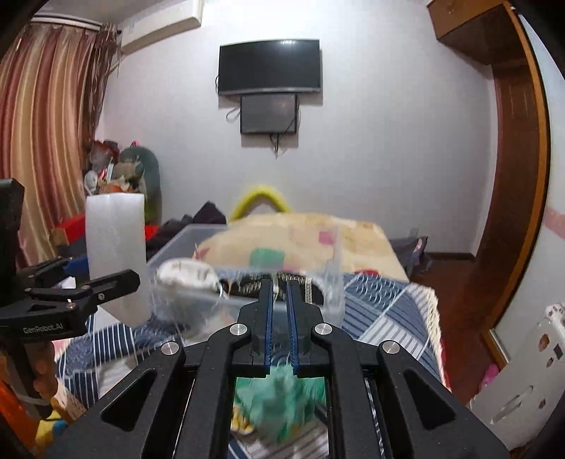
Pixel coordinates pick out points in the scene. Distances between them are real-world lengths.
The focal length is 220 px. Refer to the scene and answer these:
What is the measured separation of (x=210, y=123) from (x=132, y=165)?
723mm

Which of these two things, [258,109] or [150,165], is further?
[150,165]

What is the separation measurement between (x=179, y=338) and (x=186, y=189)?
1.615 m

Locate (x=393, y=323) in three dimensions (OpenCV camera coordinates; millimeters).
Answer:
(143, 108, 225)

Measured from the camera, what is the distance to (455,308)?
43.21 inches

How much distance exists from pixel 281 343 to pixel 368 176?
149.7 cm

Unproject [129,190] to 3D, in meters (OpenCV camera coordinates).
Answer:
(-1.128, -0.345, 1.375)

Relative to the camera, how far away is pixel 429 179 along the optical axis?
1.366 meters

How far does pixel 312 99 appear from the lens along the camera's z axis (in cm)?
127.4

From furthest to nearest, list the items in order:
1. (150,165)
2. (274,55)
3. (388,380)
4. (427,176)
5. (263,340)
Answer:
(150,165), (427,176), (274,55), (263,340), (388,380)

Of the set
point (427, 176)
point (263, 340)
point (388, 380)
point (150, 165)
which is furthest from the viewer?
point (150, 165)

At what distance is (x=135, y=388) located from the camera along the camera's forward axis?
47 mm

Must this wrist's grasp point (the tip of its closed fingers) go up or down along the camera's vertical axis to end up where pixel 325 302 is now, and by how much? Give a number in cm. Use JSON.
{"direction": "down", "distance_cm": 4.6}

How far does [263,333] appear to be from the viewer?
0.272 feet

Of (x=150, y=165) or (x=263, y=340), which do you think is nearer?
(x=263, y=340)

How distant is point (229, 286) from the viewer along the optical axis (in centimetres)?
28.3

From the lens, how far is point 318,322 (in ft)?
0.301

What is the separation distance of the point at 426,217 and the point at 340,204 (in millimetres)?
763

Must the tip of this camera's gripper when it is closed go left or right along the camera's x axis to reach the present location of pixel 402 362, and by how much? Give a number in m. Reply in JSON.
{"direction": "right", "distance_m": 0.043}

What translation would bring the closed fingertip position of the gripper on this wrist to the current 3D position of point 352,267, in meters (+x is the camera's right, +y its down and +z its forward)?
(0.233, 0.064, 0.512)

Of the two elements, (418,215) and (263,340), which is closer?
(263,340)

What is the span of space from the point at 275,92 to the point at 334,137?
1.671 feet

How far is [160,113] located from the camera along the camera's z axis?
55.09 inches

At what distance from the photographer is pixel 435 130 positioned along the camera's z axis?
3.929ft

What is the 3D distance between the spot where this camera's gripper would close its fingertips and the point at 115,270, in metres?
0.128

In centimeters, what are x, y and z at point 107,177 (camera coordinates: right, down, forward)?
(-138.0, -46.7, 134.0)

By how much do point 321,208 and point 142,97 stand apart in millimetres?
1807
